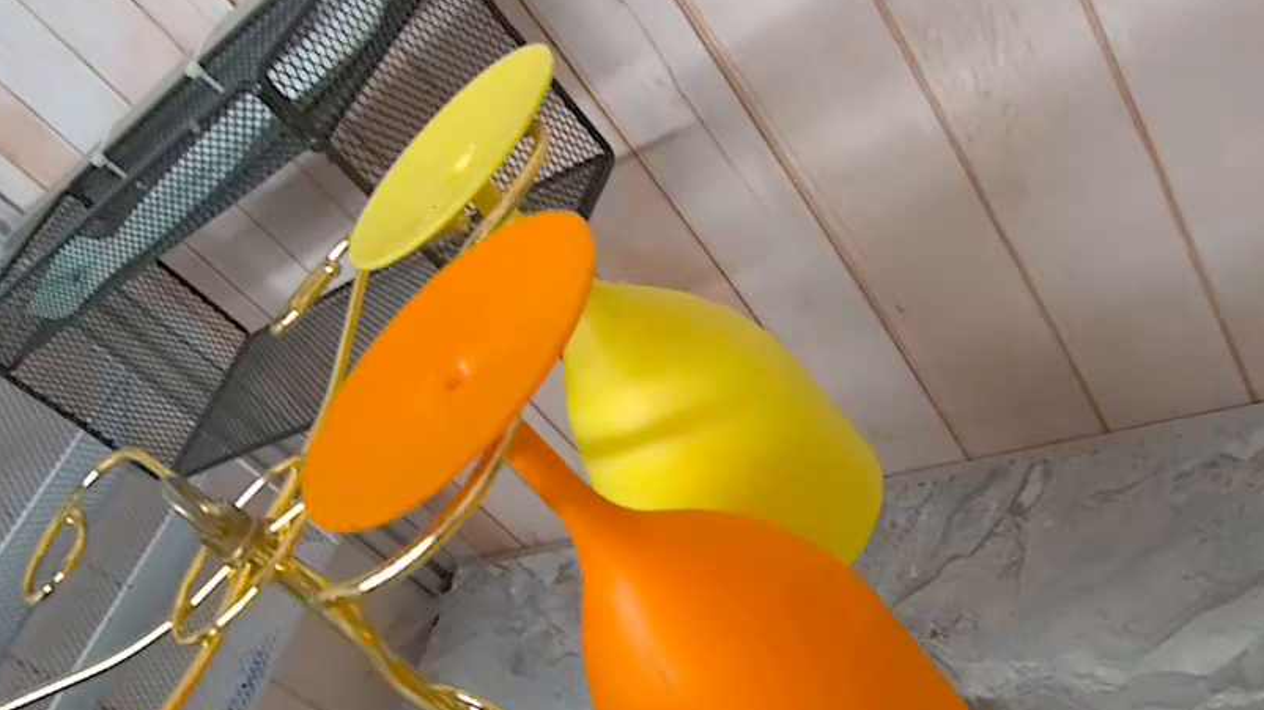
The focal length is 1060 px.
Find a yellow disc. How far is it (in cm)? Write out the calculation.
Pixel: (469, 136)
Edge pixels: (356, 267), (549, 51)
Size in pixels = √((549 - 356)² + (267 - 51)²) = 290 px
Physical size ≈ 7.5 cm
Distance = focal length · physical size / size in pixels = 1060 · 7.5 / 290 = 27.4 cm
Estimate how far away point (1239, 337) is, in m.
0.485
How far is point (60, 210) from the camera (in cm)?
58.4
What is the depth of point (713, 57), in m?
0.464
